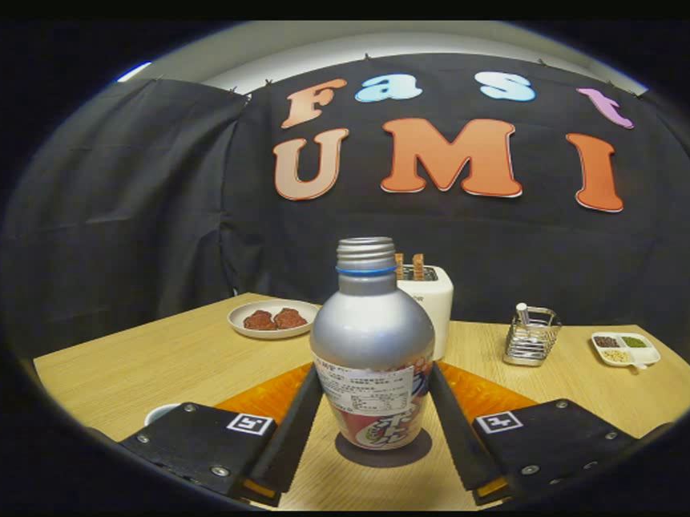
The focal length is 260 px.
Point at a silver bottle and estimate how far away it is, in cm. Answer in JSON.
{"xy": [373, 339], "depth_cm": 10.7}
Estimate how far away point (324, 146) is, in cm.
70.5
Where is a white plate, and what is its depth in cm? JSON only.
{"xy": [274, 304], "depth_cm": 57.7}
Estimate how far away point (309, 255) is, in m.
0.828
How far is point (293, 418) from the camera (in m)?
0.086
